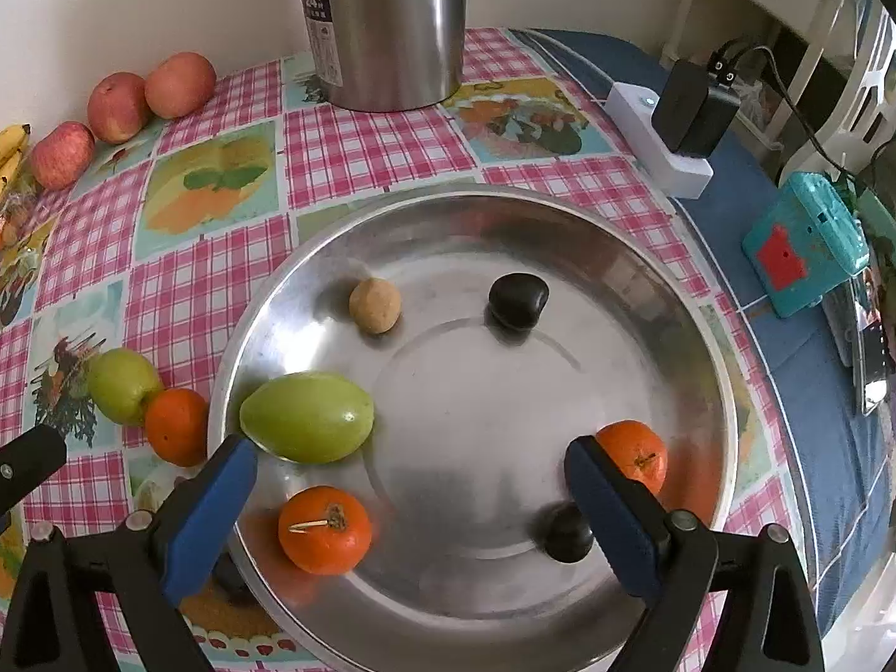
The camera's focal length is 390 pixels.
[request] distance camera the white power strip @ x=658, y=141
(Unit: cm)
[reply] Close to 21.6 cm.
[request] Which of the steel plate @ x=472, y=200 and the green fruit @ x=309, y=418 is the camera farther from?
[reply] The steel plate sits farther back.
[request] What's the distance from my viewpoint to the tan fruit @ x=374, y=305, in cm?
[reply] The camera is 17.5 cm from the tan fruit @ x=374, y=305.
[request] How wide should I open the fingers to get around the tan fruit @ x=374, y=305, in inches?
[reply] The tan fruit @ x=374, y=305: about 1.0 in.
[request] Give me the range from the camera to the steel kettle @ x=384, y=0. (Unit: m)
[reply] The depth is 0.185 m.
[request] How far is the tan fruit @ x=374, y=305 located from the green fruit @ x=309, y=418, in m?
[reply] Just about 0.061 m.
